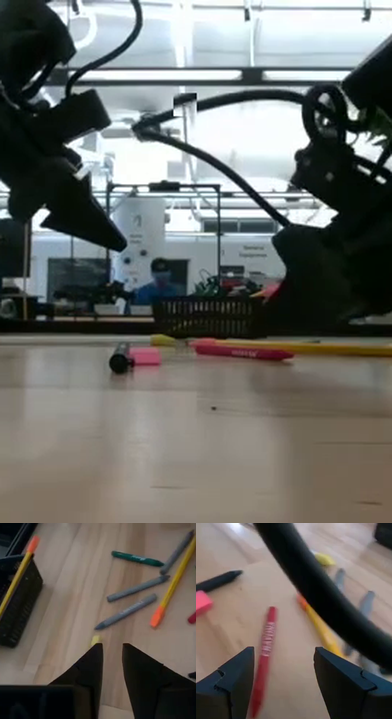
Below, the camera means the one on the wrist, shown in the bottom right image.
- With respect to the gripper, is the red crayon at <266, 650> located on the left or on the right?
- Left.
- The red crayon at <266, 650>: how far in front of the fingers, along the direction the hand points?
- 0.020 m.
